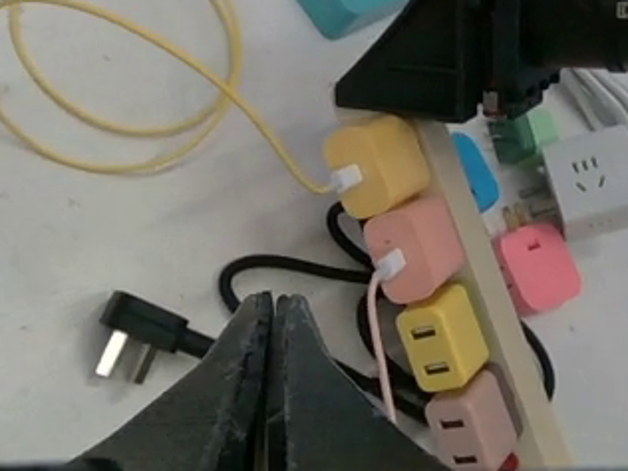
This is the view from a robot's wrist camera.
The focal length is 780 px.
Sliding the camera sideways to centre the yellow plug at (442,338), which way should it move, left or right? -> Right
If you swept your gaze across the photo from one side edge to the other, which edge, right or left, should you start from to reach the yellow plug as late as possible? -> Left
